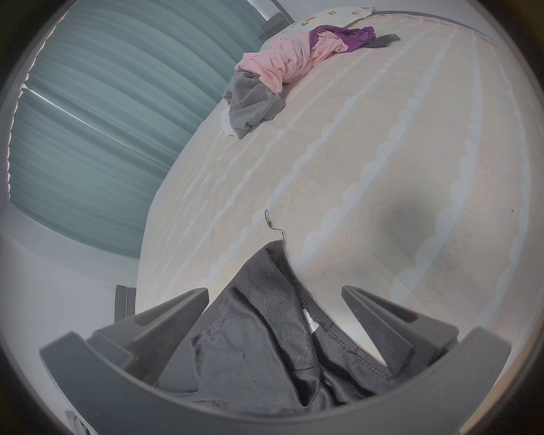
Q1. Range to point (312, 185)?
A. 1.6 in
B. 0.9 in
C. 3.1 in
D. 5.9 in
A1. D

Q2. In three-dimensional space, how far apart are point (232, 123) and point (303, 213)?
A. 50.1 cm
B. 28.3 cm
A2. B

